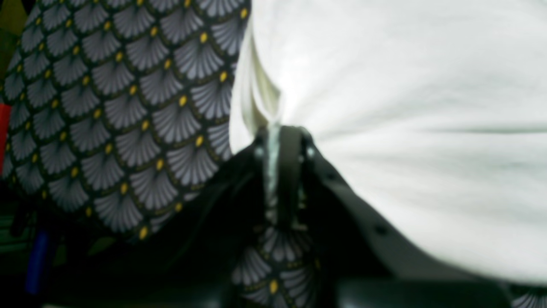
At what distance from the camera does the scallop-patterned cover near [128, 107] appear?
14.5 centimetres

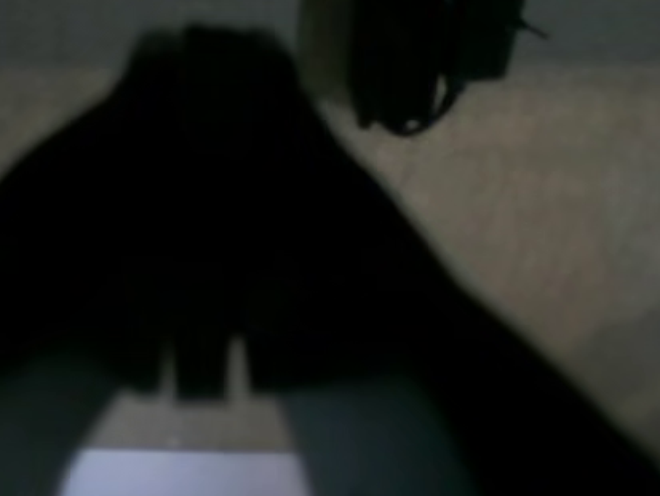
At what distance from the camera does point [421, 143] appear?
80.7 centimetres

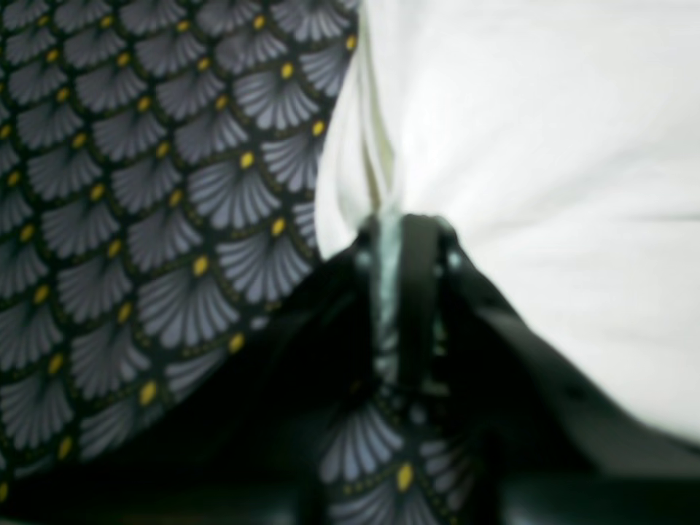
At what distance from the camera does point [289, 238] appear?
13.5 centimetres

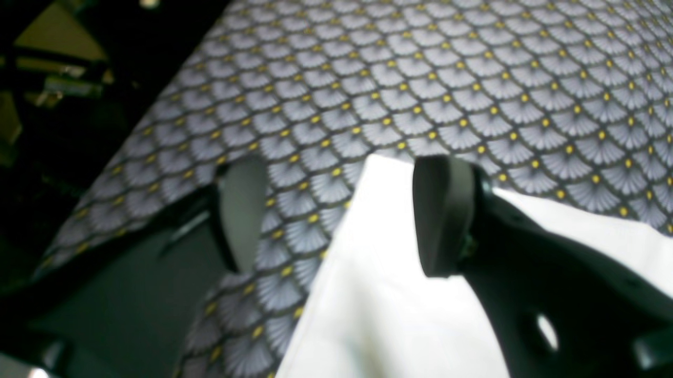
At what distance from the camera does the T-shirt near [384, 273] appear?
19.7 centimetres

